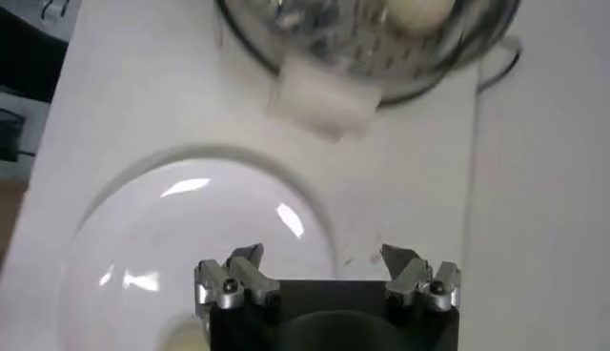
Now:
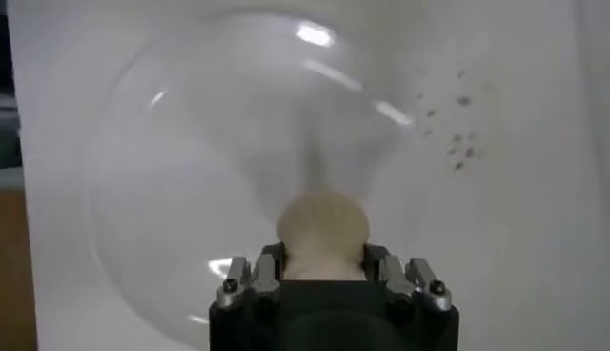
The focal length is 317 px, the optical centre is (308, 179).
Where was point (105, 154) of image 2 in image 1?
[89, 236]
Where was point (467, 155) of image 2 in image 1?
hidden
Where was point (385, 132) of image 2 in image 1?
[310, 269]
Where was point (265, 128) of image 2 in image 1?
[222, 243]
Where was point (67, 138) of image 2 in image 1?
[61, 210]
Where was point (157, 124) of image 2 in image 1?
[139, 221]
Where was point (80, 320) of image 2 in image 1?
out of view
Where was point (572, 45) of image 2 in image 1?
[457, 237]
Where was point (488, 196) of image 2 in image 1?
hidden
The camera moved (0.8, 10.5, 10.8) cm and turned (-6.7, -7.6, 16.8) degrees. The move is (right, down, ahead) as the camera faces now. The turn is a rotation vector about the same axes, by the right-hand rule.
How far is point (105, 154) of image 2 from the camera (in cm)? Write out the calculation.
Match in image 1: (89, 236)
Lens distortion: small
With the camera's turn undone = (89, 236) rotated by (6.7, 7.6, -16.8) degrees = (167, 245)
Shift in y = 245 - 154 = 91 px
Pixels from centre = 245 - 179 = 66 px
Depth = (focal length * move down - pixels from centre * move ahead) / shift = (317 * 10.5 - 66 * 10.8) / 91 = (3328.5 - 712.8) / 91 = 2615.7 / 91 = 28.7 cm
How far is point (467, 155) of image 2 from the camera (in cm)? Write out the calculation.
Match in image 1: hidden, so can't triangulate
Depth by eye: about 33.6 cm
